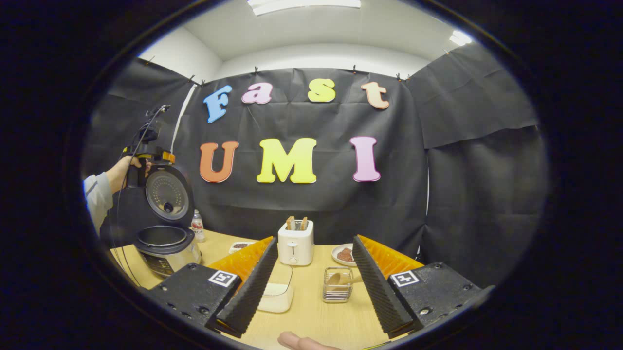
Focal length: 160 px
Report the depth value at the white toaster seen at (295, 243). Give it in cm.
roughly 51.2 centimeters
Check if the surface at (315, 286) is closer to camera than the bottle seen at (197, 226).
yes
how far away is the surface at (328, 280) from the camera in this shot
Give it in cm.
roughly 32.7 centimeters
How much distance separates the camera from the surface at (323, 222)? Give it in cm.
roughly 85.9 centimeters
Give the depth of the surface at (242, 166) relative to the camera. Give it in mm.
roughly 895 millimeters
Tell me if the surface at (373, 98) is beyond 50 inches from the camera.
no
